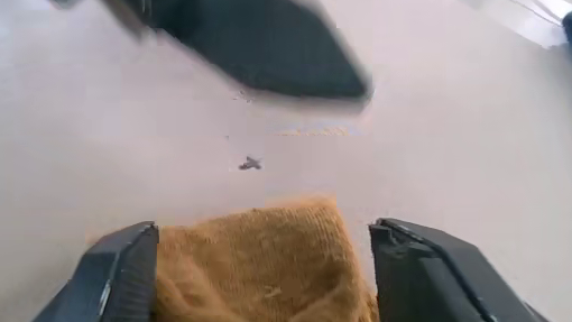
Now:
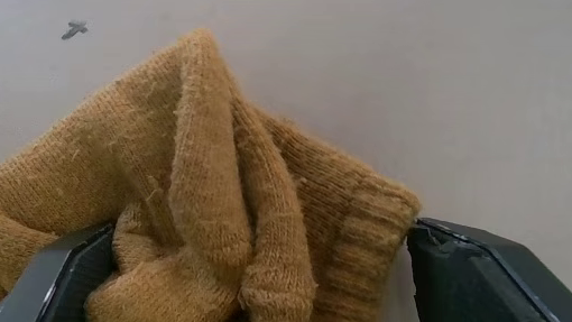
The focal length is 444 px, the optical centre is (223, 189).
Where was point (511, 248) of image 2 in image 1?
on the gripper
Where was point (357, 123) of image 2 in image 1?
hidden
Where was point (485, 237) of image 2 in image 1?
on the gripper
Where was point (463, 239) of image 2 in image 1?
on the gripper
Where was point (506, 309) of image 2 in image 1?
on the gripper
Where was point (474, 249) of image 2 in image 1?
on the gripper
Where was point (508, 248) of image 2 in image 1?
on the gripper
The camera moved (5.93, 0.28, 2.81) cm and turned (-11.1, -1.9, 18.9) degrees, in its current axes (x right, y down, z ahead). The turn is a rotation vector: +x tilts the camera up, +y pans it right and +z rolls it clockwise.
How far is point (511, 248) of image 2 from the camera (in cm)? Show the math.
Same point in image 1: it moves with the camera, so can't triangulate
Estimated depth ~ 7.2 cm
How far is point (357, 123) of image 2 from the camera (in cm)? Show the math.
Same point in image 1: hidden, so can't triangulate
Estimated depth ~ 12.5 cm
